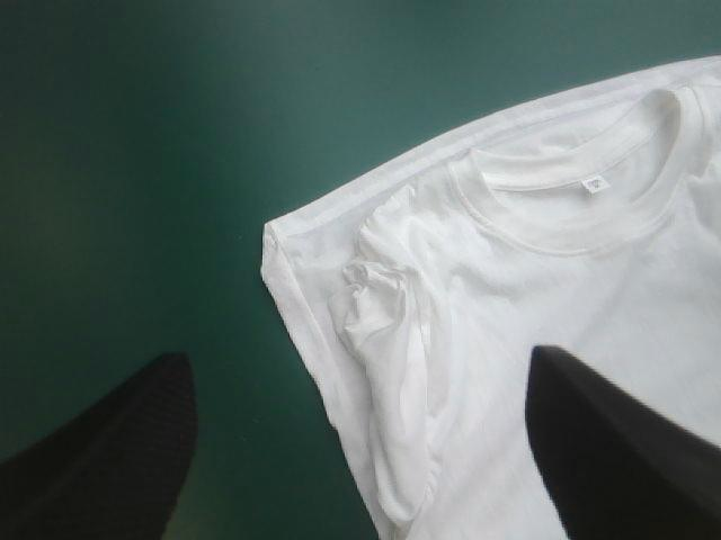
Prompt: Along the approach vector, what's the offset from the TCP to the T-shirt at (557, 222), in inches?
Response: 11.2 in

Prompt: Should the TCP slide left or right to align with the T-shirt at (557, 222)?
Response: Right

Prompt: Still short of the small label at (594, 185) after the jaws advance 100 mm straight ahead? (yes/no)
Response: Yes

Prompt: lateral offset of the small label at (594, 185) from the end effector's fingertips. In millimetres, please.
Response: Right by 177 mm

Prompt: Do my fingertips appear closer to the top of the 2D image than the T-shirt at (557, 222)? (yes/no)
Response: No

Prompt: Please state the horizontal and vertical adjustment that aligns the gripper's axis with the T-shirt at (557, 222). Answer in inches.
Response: Right by 5.8 in, down by 2.3 in

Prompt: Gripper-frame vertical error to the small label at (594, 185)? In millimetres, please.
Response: Down by 35 mm

